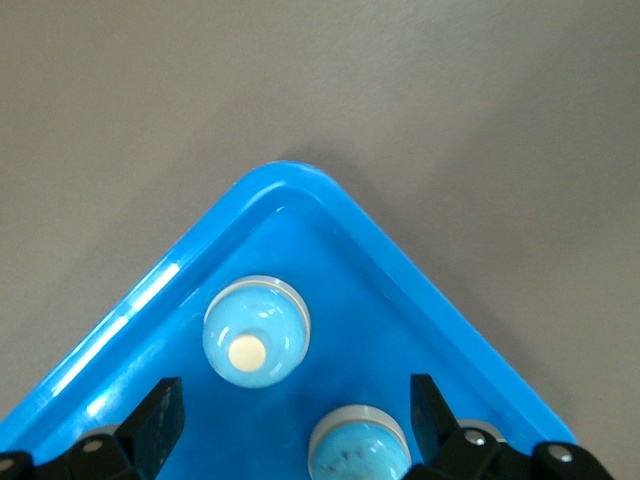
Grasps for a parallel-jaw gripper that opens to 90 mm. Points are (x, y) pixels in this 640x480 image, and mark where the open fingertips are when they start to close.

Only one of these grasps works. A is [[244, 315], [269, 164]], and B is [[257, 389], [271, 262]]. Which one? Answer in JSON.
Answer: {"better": "B", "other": "finger_hits_object"}

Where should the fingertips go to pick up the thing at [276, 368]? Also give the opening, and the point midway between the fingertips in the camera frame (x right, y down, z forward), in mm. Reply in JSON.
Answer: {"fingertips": [[198, 347], [318, 310]], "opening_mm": 76, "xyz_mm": [-38, 52, 229]}

